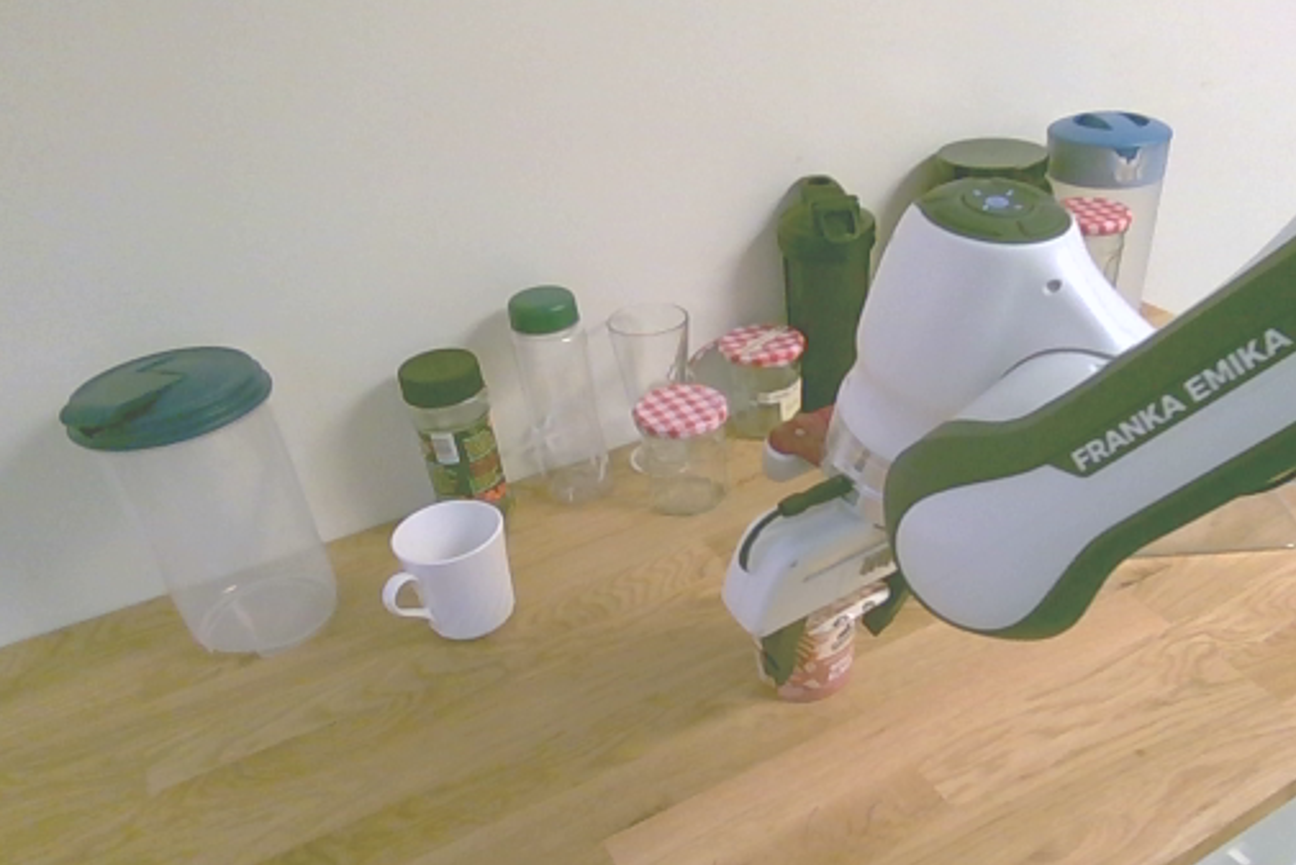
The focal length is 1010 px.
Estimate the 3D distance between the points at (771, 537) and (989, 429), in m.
0.169
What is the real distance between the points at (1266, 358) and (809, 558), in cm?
27.9
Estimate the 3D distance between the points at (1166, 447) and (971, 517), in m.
0.079
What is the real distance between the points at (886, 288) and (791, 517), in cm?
12.8
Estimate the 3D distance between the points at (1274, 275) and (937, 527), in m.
0.150
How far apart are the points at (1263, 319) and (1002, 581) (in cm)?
13.5
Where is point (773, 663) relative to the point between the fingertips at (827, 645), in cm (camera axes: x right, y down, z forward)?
-3.8, 0.9, -3.2
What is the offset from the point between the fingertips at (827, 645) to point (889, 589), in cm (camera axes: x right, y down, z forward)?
4.2, -4.0, -1.5
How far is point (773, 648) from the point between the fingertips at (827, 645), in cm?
6.1
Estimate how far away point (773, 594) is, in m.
0.559
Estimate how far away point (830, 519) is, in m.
0.557
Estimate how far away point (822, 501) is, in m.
0.545
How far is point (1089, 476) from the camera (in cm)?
36.6
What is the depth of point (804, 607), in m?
0.596
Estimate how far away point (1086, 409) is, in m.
0.359
